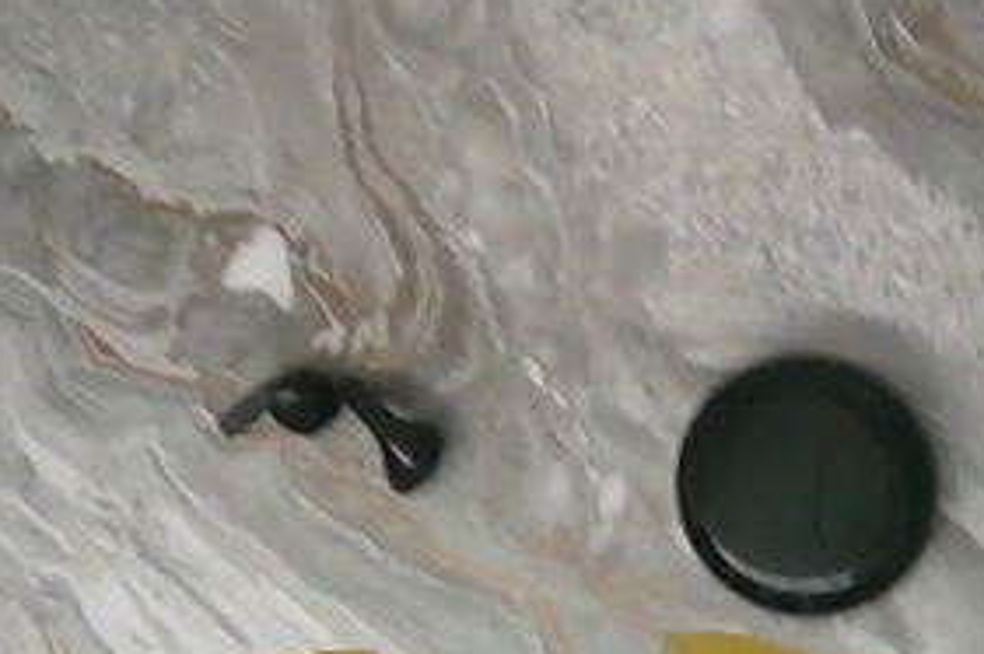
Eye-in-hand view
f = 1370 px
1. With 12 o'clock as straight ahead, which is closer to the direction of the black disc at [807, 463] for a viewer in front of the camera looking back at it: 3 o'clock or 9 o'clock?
9 o'clock
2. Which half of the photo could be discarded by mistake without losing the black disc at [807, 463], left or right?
Left
